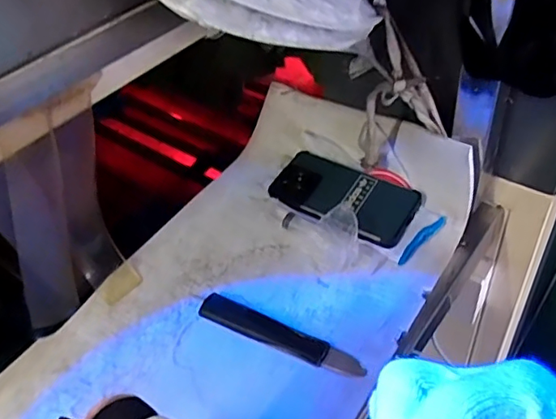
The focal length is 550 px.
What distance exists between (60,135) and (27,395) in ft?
0.77

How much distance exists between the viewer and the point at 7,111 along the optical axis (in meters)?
0.44

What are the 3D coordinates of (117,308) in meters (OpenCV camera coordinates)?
(-0.161, 0.100, 0.562)

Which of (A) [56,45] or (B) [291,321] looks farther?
(B) [291,321]

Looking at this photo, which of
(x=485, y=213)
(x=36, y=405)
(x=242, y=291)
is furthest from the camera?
(x=485, y=213)

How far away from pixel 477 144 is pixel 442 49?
102mm

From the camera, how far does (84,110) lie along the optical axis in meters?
0.49

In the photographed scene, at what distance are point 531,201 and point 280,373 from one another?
338mm

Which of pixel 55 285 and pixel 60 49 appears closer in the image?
pixel 60 49

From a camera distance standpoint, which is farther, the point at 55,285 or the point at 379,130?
the point at 379,130

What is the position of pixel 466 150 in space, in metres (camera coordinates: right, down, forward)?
(0.192, -0.060, 0.551)

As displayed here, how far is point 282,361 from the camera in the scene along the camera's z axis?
50.8cm

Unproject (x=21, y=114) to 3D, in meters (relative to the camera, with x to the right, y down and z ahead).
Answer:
(-0.205, -0.076, 0.446)

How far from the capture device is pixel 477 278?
66.8 cm

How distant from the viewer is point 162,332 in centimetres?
54.2

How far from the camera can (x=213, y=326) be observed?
53.9 cm

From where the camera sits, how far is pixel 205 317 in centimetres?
54.3

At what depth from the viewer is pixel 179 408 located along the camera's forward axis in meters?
0.49

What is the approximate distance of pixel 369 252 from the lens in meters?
0.58

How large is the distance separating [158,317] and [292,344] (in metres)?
0.14

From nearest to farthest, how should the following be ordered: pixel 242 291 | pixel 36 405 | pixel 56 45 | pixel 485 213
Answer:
pixel 56 45 < pixel 36 405 < pixel 242 291 < pixel 485 213

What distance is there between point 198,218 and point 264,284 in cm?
12.3

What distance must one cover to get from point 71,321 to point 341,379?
27.4 centimetres
